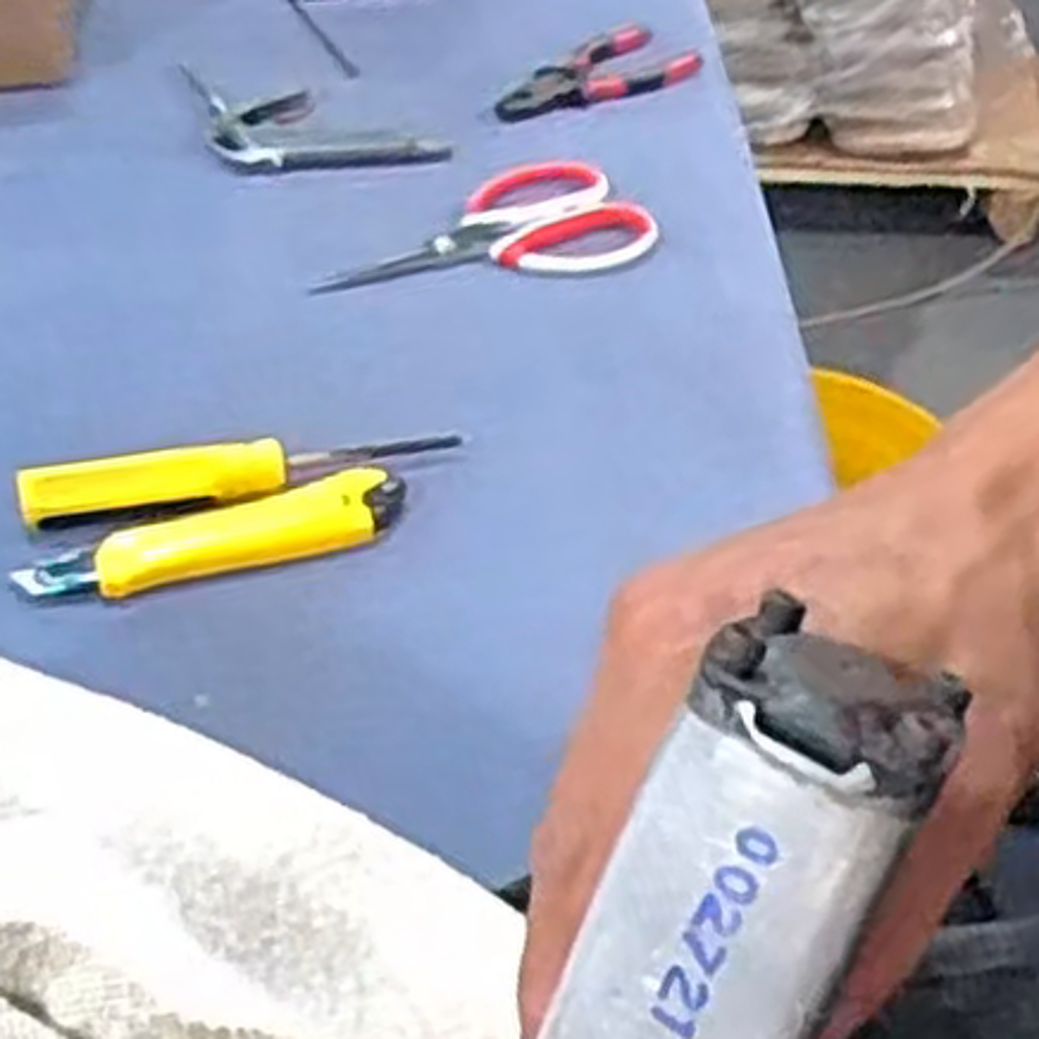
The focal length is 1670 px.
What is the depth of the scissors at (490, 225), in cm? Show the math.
Opposite edges: (327, 280), (648, 256)
Real size across the view ≈ 17.5 cm
Apparent size = √((648 - 327)² + (280 - 256)²) = 322 px
Depth = focal length × real size / apparent size = 1670 × 17.5 / 322 = 90.8 cm
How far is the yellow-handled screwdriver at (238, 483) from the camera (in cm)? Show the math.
Opposite edges: (16, 500), (462, 444)
Real size across the view ≈ 19.9 cm
Apparent size = √((462 - 16)² + (500 - 444)²) = 450 px
Depth = focal length × real size / apparent size = 1670 × 19.9 / 450 = 73.9 cm
